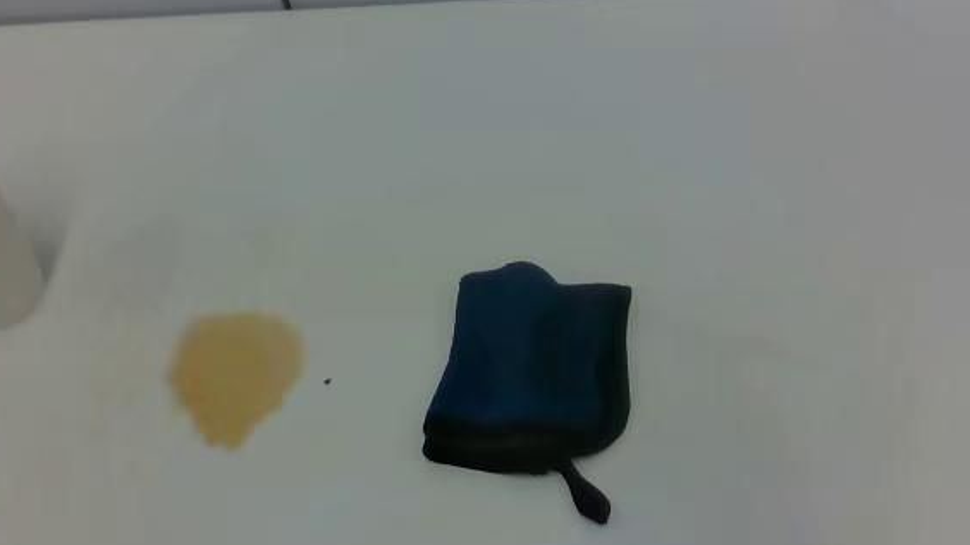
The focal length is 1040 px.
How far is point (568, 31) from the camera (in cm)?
73.9
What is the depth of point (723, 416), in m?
0.542
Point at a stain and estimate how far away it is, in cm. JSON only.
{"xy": [234, 372], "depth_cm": 61.9}
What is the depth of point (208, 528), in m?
0.562
